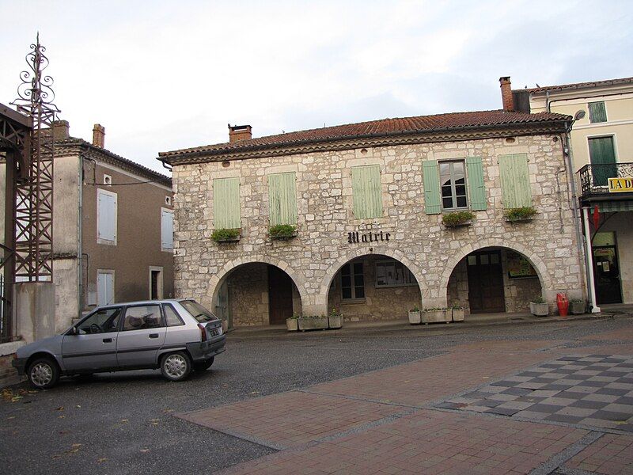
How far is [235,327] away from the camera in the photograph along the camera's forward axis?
18.8 m

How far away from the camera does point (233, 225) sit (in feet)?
56.0

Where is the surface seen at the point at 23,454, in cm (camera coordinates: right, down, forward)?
(-282, 209, 482)

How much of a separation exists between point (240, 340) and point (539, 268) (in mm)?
9709

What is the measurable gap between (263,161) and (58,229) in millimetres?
7851

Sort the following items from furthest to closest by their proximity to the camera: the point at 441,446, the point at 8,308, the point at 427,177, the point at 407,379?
the point at 427,177 > the point at 8,308 > the point at 407,379 > the point at 441,446

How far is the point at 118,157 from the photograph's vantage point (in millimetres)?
19797

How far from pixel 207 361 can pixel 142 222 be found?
14044mm

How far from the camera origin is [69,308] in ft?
57.7

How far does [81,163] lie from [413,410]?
16621mm

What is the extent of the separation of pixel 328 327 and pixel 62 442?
37.6 feet

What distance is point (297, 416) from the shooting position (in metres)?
5.60

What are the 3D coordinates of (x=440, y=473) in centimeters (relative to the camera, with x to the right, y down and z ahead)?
(92, 176, 373)

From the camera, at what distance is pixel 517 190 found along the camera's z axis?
16.2m

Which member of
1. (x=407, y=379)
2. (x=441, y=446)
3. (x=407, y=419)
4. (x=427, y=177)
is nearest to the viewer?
(x=441, y=446)

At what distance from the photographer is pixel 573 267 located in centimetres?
1595

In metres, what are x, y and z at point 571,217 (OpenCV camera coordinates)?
(8.21, -0.65, 16.11)

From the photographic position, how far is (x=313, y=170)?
17.0m

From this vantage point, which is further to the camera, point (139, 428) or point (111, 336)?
point (111, 336)

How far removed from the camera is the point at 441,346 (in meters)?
11.1

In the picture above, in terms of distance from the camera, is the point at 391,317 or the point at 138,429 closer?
the point at 138,429

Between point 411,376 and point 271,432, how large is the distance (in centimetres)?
317

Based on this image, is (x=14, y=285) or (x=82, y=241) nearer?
(x=14, y=285)
